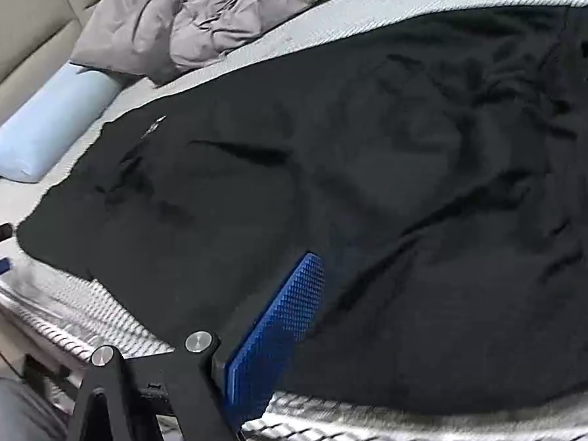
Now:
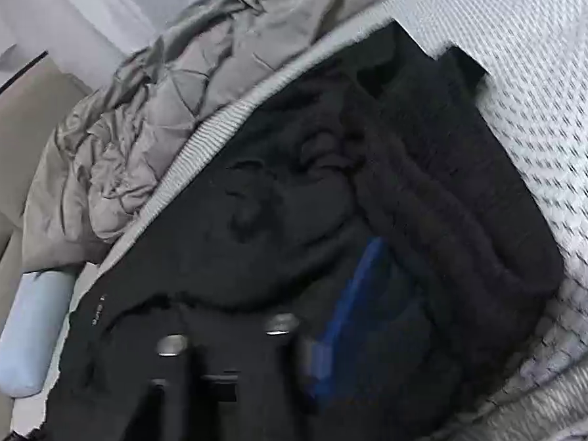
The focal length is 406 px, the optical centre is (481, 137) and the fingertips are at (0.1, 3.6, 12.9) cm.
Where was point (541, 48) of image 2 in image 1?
out of view
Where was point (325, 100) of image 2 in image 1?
[526, 44]
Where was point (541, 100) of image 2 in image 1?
out of view
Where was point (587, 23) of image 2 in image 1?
out of view
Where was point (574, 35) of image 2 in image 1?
out of view
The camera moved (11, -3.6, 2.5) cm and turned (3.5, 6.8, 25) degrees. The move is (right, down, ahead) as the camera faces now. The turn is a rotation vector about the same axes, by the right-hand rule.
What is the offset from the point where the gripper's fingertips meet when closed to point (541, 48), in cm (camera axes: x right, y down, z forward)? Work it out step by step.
Same point in image 1: out of view, so can't triangulate
Depth by eye ≈ 30.8 cm
Right of the camera ≈ 4.6 cm
Down from the camera ≈ -6.9 cm
Offset = (right, down, depth) − fingertips = (4.6, -6.9, 30.8) − (0.1, 3.6, 12.9) = (4.5, -10.5, 17.9) cm
Between the fingers? no
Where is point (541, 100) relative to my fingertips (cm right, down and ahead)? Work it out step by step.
Same point in image 1: out of view, so can't triangulate
Depth by eye ≈ 26.3 cm
Right of the camera = (x − centre x) × depth ÷ focal length = (541 − 481) × 26.3 ÷ 406 = 3.9 cm
Down from the camera = (y − centre y) × depth ÷ focal length = (100 − 137) × 26.3 ÷ 406 = -2.4 cm
Offset = (right, down, depth) − fingertips = (3.9, -2.4, 26.3) − (0.1, 3.6, 12.9) = (3.8, -6.0, 13.4) cm
Between the fingers? no
